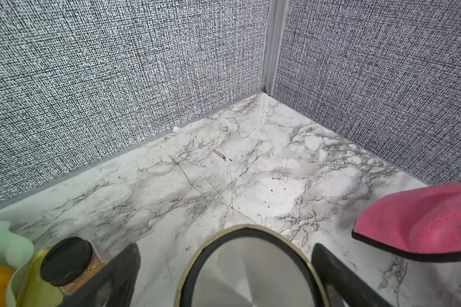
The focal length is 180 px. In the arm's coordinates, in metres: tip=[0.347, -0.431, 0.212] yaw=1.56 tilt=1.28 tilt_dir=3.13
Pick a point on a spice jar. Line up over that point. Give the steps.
Spice jar: pixel (75, 259)
Where the gripper would land: (221, 251)
Gap right in the image ≈ -0.153 m
Gap up in the image ≈ 0.027 m, after correcting for the viewing angle (in raw pixels, the point is below the landing spot)
Image right, in the arm's axes = (cos(yaw), sin(yaw)) = (cos(1.56), sin(1.56)) = (0.011, 1.000)
Image up, in the arm's axes = (-sin(yaw), cos(yaw)) = (-1.000, 0.011)
Move = gap right · image right + gap up · image up = -0.153 · (0.011, 1.000) + 0.027 · (-1.000, 0.011) = (-0.029, -0.153) m
Target = tip + move = (0.347, -0.431) + (-0.029, -0.153) = (0.318, -0.584) m
Length of the move = √((-0.029)² + (-0.153)²) = 0.156 m
Already lined up (within 0.02 m)? 0.156 ≥ 0.02, so no
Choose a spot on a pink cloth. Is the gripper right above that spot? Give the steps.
Pink cloth: pixel (418, 221)
Where the gripper would land: (221, 251)
Gap right in the image ≈ 0.228 m
Gap up in the image ≈ 0.063 m
Image right, in the arm's axes = (cos(yaw), sin(yaw)) = (cos(1.56), sin(1.56)) = (0.011, 1.000)
Image up, in the arm's axes = (-sin(yaw), cos(yaw)) = (-1.000, 0.011)
Move = gap right · image right + gap up · image up = 0.228 · (0.011, 1.000) + 0.063 · (-1.000, 0.011) = (-0.060, 0.229) m
Target = tip + move = (0.347, -0.431) + (-0.060, 0.229) = (0.287, -0.202) m
Length of the move = √((-0.060)² + 0.229²) = 0.237 m
Lined up (within 0.02 m)? 0.237 ≥ 0.02, so no
